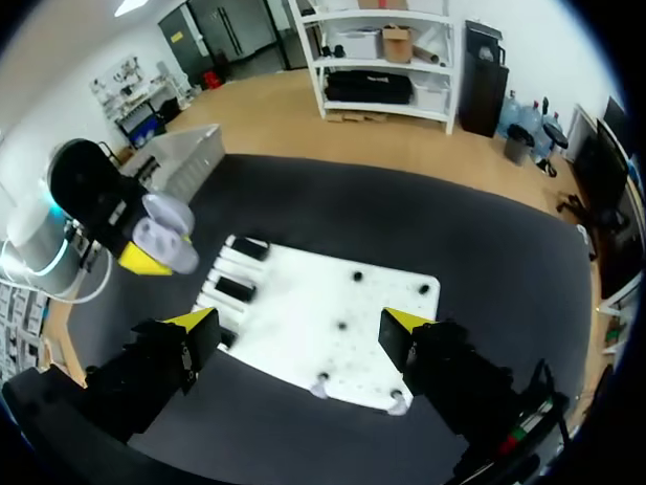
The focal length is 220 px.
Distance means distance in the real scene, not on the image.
Prompt: The spot at <217, 59> and the spot at <288, 360>: distance?
Response: 459.0 cm

Prompt: distance camera the spot at <232, 280>
Response: 28.1 cm

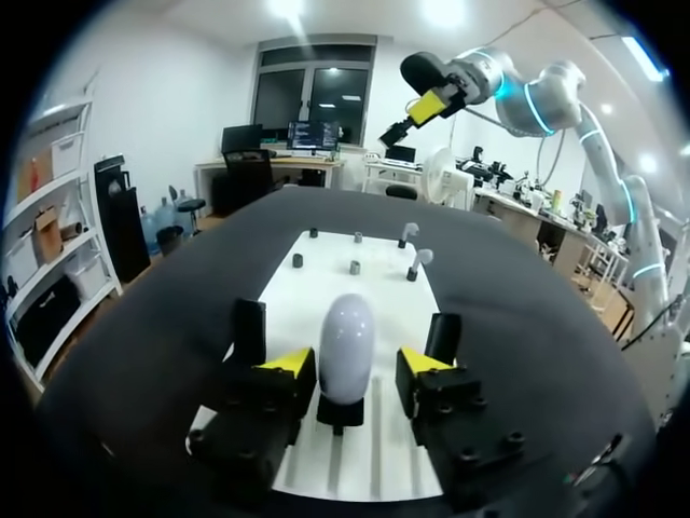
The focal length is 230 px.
Prompt: The spot at <459, 399> and the spot at <247, 274>: distance?
Response: 21.9 cm

Prompt: distance camera the spot at <353, 114>
Response: 246.0 cm

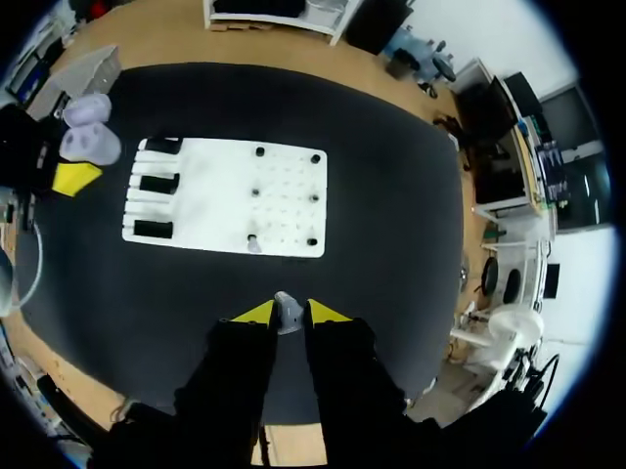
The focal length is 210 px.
Prompt: The spot at <326, 221> and the spot at <394, 76>: distance?
Response: 195.5 cm

Prompt: distance camera the spot at <394, 76>
Response: 138.1 cm

